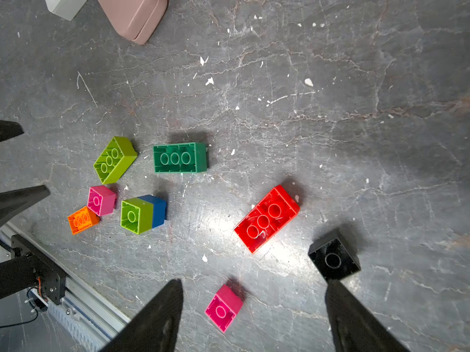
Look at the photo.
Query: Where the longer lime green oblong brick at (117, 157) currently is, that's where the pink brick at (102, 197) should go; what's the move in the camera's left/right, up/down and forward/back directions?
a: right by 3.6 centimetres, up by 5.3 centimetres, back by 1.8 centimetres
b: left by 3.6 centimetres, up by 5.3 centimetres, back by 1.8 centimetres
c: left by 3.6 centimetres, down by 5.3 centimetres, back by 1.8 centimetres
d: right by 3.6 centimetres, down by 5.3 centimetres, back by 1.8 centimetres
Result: a
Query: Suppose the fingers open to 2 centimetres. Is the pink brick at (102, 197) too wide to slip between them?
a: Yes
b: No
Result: a
